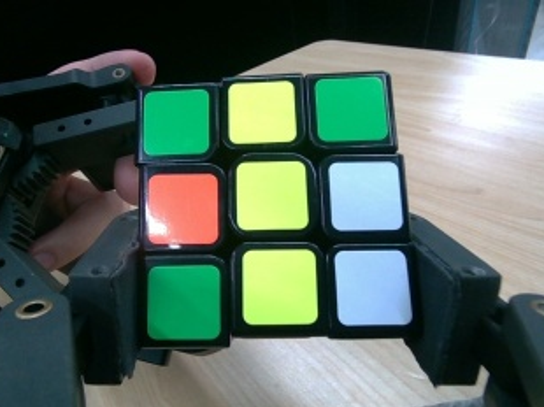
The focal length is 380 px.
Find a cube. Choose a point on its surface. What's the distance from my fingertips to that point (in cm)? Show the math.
Where the fingertips would meet: at (264, 232), depth: about 11.2 cm
Cube: at (271, 207), depth: about 8.2 cm
Forward = object depth - fingertip depth = 8.2 - 11.2 = -3.0 cm
Right of the fingertips: about -0.1 cm
Down from the fingertips: about -0.7 cm
Distance = sqrt(forward^2 + right^2 + down^2) = sqrt((-3.0)^2 + (-0.1)^2 + (-0.7)^2) = 3.1 cm
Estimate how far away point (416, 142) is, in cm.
31.9
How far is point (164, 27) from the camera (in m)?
1.056
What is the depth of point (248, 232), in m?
0.082
